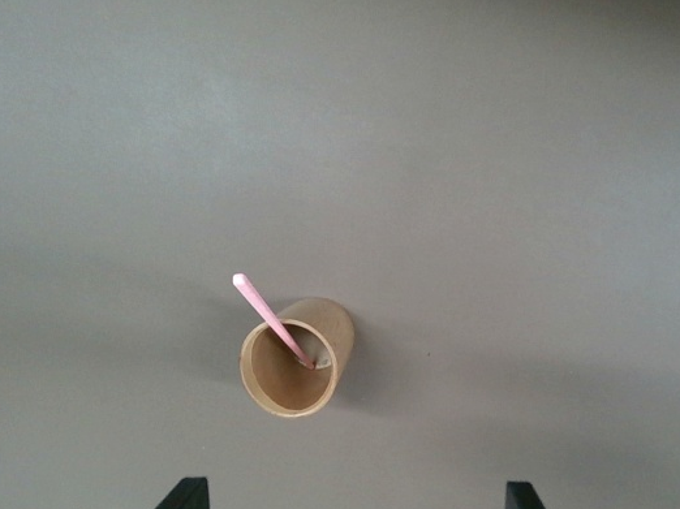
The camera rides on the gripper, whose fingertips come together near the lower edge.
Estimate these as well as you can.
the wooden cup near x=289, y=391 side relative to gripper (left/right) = left
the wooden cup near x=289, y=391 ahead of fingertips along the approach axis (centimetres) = 29
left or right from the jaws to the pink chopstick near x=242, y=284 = left
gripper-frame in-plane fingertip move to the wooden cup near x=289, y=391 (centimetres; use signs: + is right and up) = (-8, -5)
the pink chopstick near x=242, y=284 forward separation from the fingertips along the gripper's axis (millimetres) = 164
